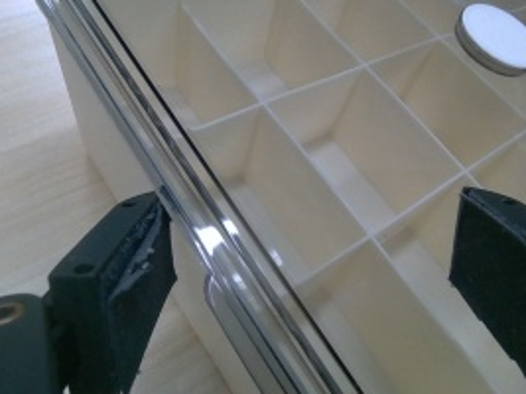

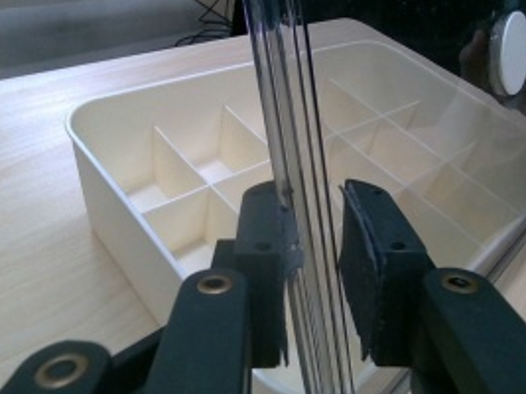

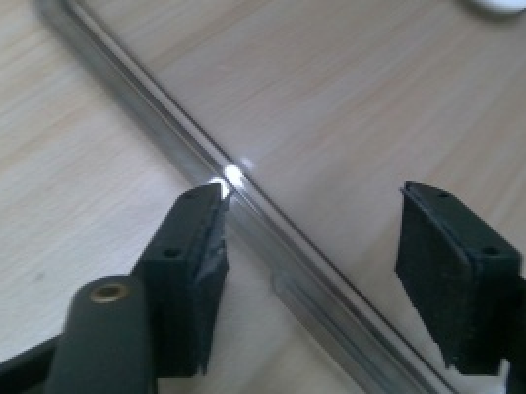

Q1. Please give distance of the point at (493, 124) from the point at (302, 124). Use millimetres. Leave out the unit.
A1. 72

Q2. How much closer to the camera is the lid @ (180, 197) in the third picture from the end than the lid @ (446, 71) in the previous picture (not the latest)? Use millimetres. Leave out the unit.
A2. 91

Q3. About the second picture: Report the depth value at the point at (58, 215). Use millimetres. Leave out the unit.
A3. 272

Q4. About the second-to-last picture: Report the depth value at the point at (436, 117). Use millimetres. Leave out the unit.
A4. 189

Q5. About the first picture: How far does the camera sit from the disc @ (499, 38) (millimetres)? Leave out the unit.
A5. 232

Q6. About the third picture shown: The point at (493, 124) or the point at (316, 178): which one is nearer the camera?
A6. point at (316, 178)

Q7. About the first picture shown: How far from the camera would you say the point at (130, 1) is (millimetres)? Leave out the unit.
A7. 167

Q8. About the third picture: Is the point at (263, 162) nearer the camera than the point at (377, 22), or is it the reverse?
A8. point at (263, 162)

